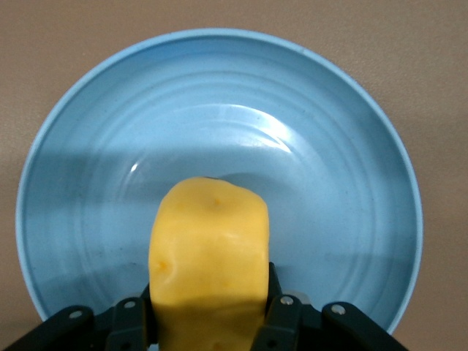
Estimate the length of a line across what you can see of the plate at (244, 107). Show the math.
Physical size: about 18.3 cm
Opposite edges: (23, 169), (417, 184)
Size in pixels = sqrt((417 - 23)^2 + (184 - 169)^2) = 394 px
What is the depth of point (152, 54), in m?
0.129
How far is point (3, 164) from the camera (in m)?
0.160
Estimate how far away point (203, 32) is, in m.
0.122
